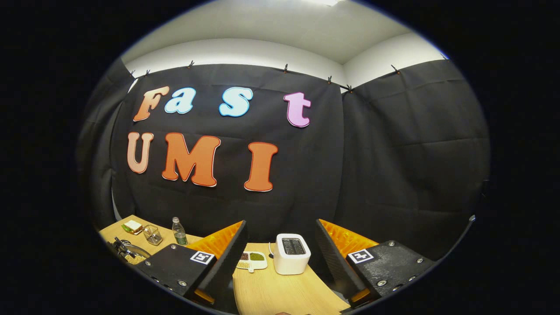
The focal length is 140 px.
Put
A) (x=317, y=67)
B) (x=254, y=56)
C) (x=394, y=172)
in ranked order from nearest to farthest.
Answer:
(x=394, y=172), (x=254, y=56), (x=317, y=67)

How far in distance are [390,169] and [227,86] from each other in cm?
104.9

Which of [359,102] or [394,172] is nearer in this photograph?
[394,172]

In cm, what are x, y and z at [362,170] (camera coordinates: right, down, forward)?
(49.6, 7.5, 75.7)

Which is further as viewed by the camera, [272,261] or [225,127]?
[225,127]

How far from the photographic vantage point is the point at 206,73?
64.2 centimetres

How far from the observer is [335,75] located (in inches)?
68.69

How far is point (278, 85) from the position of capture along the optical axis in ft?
2.504

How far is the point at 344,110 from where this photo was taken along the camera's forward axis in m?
0.955

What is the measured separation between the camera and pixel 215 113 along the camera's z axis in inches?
25.32

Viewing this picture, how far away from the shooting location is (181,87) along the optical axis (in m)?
0.591

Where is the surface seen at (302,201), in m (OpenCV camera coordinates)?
(0.124, 0.276, 0.788)

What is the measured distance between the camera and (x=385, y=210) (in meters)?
0.544

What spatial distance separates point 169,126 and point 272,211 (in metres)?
0.796

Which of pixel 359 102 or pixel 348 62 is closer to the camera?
pixel 359 102

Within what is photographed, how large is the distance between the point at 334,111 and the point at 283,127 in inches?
16.78

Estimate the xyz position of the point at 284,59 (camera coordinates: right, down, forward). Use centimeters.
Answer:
(4.7, -165.2, 154.1)

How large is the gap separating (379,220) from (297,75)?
1164 mm

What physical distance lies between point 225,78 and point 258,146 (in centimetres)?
54.1

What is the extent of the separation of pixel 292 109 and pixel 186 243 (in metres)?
0.988

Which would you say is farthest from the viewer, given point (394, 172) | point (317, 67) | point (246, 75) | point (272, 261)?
point (317, 67)

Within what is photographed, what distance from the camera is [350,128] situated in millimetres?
893

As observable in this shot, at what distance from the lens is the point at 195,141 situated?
608 mm
